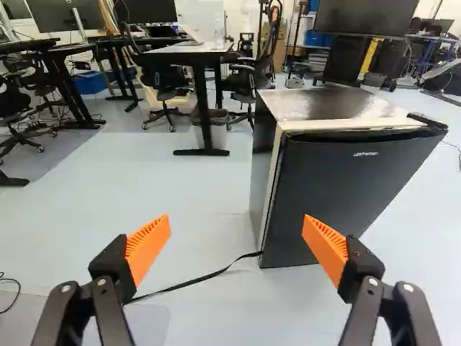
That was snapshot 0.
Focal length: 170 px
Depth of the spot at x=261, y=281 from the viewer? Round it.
89 centimeters
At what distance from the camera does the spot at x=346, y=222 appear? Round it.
71 centimeters
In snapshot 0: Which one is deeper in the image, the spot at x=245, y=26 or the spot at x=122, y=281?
The spot at x=245, y=26
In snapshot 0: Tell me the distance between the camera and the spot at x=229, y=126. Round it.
222 centimeters
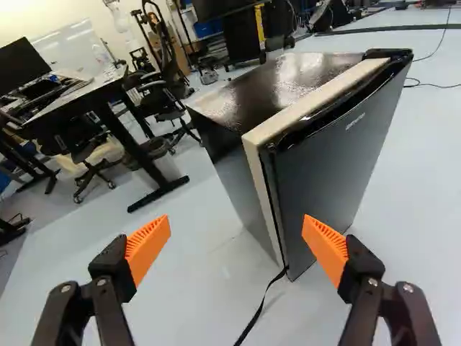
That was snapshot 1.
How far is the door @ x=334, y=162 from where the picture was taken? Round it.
43 centimeters
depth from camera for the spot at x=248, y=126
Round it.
36 centimeters
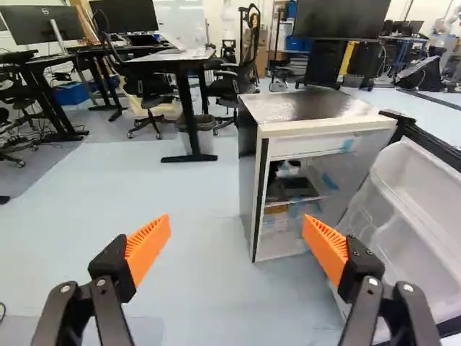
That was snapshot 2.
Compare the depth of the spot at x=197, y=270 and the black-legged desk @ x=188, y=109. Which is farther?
The black-legged desk @ x=188, y=109
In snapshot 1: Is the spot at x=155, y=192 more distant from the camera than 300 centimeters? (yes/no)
No
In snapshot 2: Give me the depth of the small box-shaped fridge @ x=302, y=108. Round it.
61 centimeters
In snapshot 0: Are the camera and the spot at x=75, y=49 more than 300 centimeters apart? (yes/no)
No
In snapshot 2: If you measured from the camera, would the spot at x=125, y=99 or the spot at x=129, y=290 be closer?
The spot at x=129, y=290
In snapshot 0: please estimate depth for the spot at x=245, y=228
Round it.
112 centimeters
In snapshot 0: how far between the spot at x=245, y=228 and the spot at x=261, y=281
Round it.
32 centimeters
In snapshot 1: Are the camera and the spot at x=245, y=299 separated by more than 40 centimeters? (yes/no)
Yes
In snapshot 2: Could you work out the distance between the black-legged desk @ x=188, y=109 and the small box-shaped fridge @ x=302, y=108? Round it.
95 centimeters
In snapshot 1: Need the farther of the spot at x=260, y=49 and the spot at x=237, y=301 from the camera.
The spot at x=260, y=49
